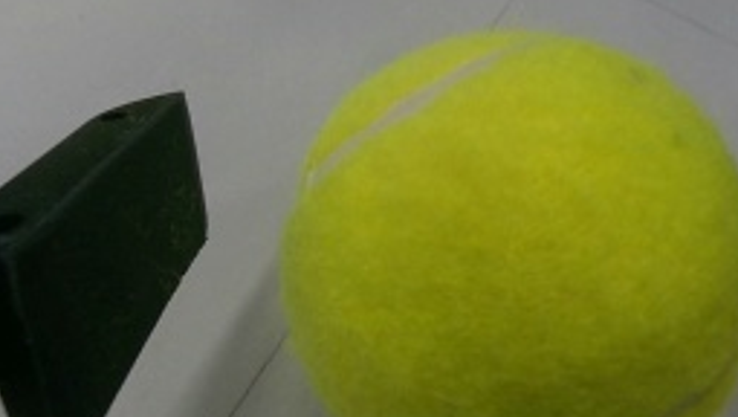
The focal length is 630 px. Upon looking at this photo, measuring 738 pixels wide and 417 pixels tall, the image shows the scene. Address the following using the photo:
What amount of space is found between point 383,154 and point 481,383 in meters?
0.026

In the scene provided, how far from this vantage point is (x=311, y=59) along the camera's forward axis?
147 mm

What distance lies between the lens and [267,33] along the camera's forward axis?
0.493 feet

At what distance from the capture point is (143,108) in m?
0.089

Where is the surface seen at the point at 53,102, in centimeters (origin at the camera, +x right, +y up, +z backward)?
(-6.7, 2.3, -14.3)

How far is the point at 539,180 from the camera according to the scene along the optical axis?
0.202 feet

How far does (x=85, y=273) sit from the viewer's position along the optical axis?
0.235 ft

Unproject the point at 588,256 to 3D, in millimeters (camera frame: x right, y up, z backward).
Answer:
(22, -5, -60)

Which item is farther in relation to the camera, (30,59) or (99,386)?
(30,59)

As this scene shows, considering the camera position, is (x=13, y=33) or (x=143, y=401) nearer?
(x=143, y=401)

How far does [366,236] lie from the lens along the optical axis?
68mm

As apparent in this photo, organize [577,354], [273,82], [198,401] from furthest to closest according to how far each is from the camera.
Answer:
[273,82], [198,401], [577,354]

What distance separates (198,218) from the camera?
0.312 feet

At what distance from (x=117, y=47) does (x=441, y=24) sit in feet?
0.247

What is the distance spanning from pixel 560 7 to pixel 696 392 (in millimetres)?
114

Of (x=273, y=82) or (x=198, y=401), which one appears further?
(x=273, y=82)

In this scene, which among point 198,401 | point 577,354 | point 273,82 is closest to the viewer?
point 577,354

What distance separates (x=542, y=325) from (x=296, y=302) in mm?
31

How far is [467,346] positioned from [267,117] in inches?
3.58

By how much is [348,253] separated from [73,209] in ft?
0.095

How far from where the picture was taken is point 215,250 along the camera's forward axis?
0.129 m

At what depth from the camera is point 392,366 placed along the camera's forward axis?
6.7 cm

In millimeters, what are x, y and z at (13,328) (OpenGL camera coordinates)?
(-34, -11, -65)
